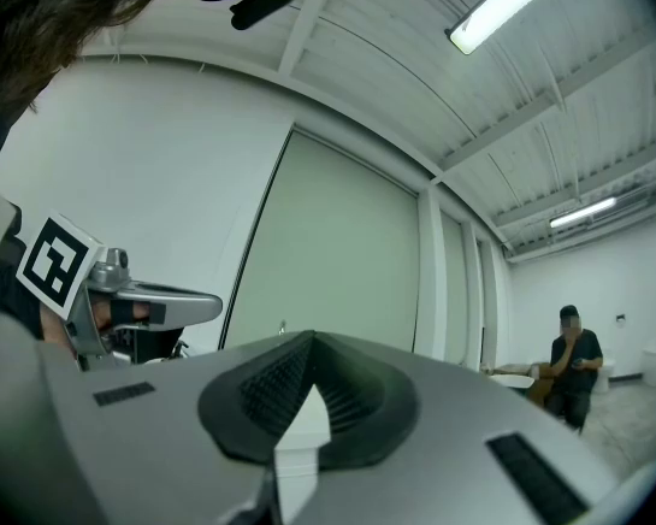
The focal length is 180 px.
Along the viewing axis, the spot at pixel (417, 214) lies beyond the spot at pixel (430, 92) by 81 cm.
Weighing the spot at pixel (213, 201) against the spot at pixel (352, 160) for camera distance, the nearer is the spot at pixel (213, 201).
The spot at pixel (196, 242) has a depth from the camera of 75 cm.
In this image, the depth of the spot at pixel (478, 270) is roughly 197 cm.
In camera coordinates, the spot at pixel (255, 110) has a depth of 101 cm.
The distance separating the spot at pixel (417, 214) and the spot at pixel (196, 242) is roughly 200 cm.
